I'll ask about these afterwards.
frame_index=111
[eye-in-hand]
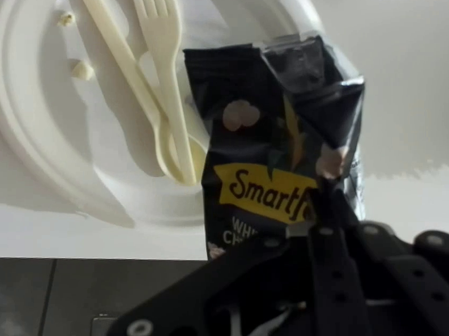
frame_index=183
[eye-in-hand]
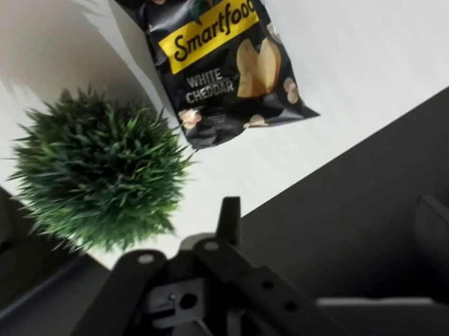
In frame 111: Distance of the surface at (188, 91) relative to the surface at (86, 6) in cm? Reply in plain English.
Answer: The segment joining the surface at (86, 6) and the surface at (188, 91) has a length of 7.7 cm.
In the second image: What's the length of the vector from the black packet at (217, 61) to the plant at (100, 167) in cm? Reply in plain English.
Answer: A string stretched from the black packet at (217, 61) to the plant at (100, 167) would measure 12.0 cm.
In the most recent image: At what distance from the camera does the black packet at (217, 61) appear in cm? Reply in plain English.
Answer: From the lens, the black packet at (217, 61) is about 31.1 cm away.
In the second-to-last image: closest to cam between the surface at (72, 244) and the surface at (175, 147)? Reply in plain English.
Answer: Of the surface at (175, 147) and the surface at (72, 244), the one nearer the lens is the surface at (175, 147).
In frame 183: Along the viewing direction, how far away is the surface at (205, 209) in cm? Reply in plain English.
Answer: The range from the camera to the surface at (205, 209) is 42.5 cm.
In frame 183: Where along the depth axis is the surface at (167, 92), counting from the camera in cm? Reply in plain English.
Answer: The distance from the camera to the surface at (167, 92) comes out to 33.0 cm.
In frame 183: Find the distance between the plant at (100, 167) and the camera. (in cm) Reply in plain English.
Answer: The photo places the plant at (100, 167) at a depth of 28.3 cm.
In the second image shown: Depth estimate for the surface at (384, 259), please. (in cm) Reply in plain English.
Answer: The depth of the surface at (384, 259) is 43.1 cm.
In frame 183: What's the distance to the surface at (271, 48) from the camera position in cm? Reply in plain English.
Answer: Measured from the camera, the surface at (271, 48) is 29.5 cm away.
